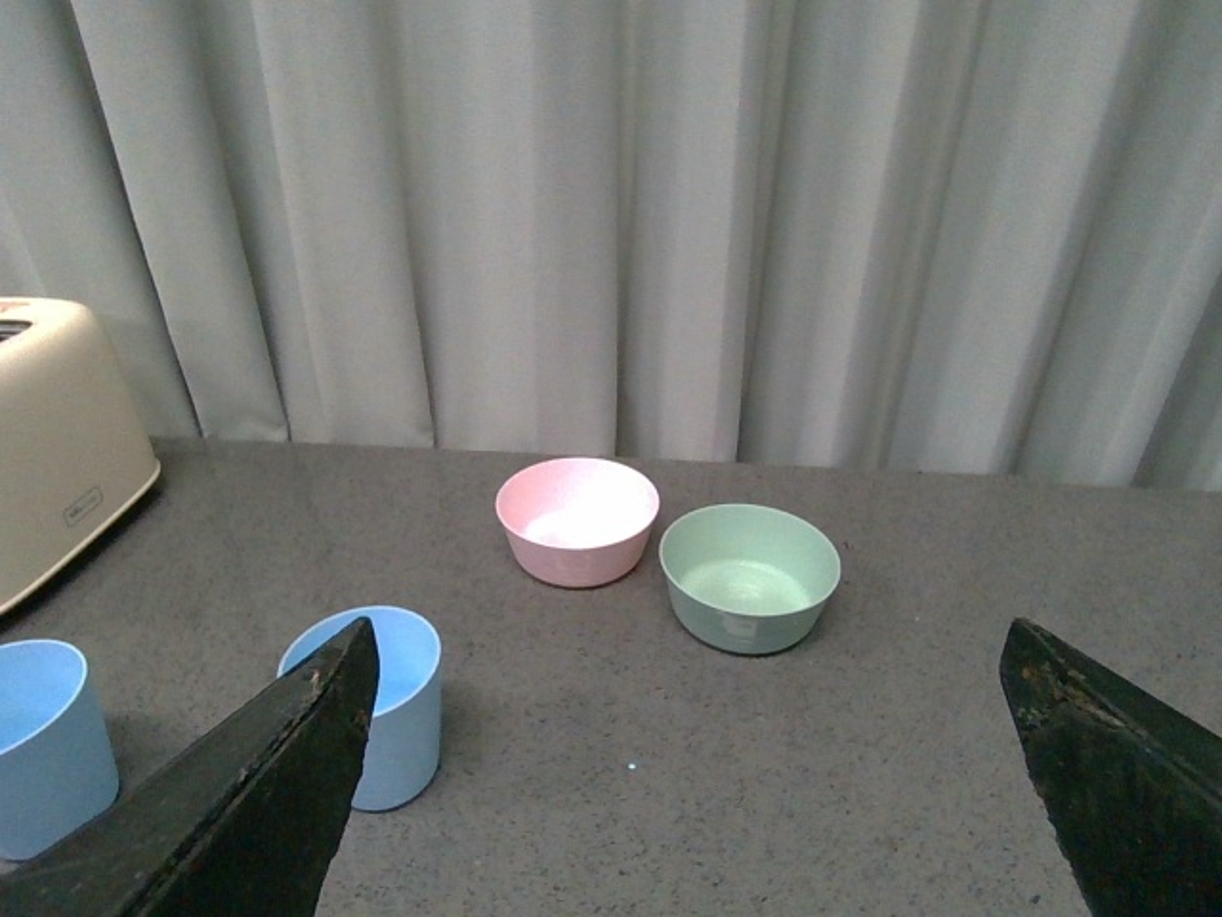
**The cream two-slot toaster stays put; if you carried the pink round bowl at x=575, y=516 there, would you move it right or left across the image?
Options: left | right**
left

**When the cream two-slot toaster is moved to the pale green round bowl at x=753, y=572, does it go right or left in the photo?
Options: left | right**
right

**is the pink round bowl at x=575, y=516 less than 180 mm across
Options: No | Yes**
Yes

